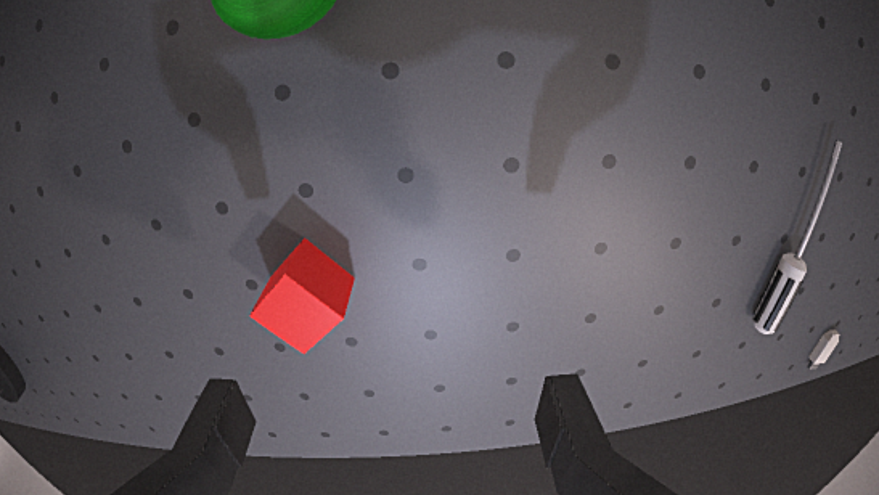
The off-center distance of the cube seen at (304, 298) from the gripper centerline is 1.4 in left.
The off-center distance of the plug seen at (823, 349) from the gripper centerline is 13.1 in right.
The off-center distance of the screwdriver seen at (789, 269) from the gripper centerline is 8.5 in right.
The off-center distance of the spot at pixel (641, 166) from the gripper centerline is 4.1 in right.
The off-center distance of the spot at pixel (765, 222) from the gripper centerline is 7.7 in right.
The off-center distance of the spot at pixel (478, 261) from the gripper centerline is 1.4 in right.
